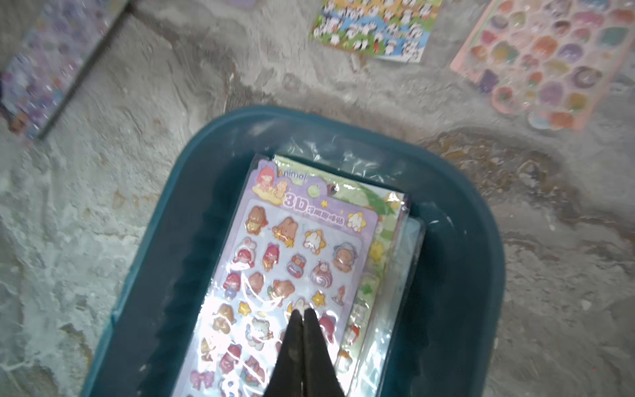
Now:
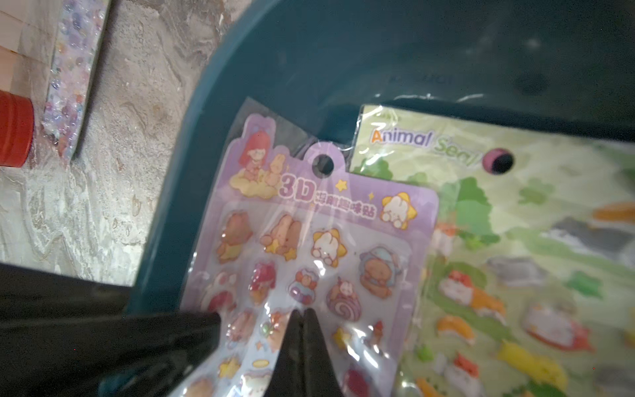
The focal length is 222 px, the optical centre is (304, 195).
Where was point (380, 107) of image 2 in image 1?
[333, 173]
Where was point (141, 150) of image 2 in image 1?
[132, 152]
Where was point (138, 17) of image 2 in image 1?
[148, 39]
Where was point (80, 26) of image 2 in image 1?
[71, 16]
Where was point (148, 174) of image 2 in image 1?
[137, 175]
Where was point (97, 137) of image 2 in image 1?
[74, 126]
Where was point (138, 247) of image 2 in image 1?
[114, 237]
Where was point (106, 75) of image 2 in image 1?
[100, 74]
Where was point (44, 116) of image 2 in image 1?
out of view
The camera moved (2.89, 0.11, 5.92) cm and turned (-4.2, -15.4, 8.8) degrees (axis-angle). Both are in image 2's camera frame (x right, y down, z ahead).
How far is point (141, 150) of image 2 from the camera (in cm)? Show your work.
Same point in image 1: (132, 152)
Lens distortion: small
With the camera's turn undone = (132, 152) rotated by (4.2, 15.4, -8.8) degrees = (206, 162)
Disparity in x = 206 − 141 = 65 px
Pixels from centre = 206 − 304 = -98 px
Depth = (focal length × move right − pixels from centre × move ahead) ÷ disparity = (222 × 2.89 − (-98) × 5.92) ÷ 65 = (641.58 − (-580.16)) ÷ 65 = 1221.74 ÷ 65 = 18.8 cm
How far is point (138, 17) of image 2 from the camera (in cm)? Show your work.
Same point in image 1: (148, 39)
Lens distortion: small, but non-square pixels can throw off triangulation
Depth ≈ 19.4 cm
